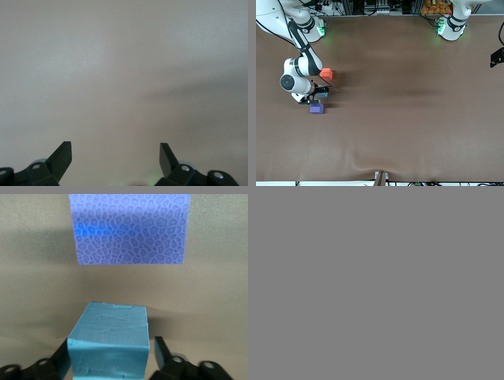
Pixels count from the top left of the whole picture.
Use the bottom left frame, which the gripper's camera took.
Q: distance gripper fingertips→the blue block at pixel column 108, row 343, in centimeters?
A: About 5.6 cm straight-line.
